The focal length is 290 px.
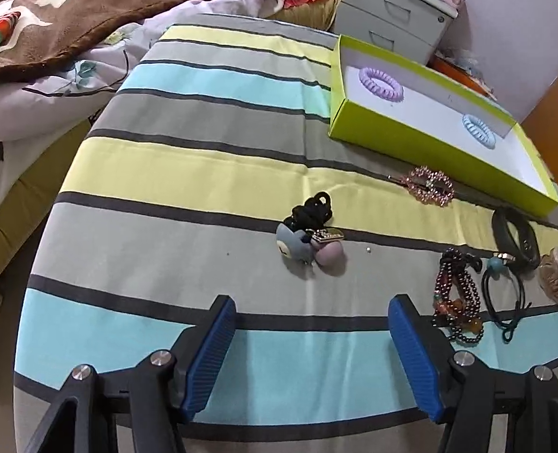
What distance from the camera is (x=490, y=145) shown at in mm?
267

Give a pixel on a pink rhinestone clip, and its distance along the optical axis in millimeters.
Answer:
(426, 186), 193 millimeters

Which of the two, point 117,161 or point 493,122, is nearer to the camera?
point 117,161

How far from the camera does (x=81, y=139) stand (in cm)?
38.7

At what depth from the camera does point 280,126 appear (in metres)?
0.198

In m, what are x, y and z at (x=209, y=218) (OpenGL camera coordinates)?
(-0.036, 0.004, -0.150)

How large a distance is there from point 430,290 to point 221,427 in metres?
0.136

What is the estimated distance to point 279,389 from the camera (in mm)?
113

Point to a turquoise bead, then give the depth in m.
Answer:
(496, 265), 0.168 m

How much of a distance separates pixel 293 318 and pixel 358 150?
13.2cm

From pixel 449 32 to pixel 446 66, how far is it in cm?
25.3

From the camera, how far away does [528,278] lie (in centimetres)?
18.1

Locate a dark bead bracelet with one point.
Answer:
(455,296)

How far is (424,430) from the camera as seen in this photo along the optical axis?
109 millimetres

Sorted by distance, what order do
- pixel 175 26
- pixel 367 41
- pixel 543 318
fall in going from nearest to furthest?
pixel 543 318, pixel 175 26, pixel 367 41

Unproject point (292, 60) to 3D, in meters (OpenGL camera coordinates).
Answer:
(0.010, 0.167, -0.260)

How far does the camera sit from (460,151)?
18.7cm

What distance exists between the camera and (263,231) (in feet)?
0.502

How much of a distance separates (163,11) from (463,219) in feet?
1.889

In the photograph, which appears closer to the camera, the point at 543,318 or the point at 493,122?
the point at 543,318

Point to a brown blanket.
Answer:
(92, 7)
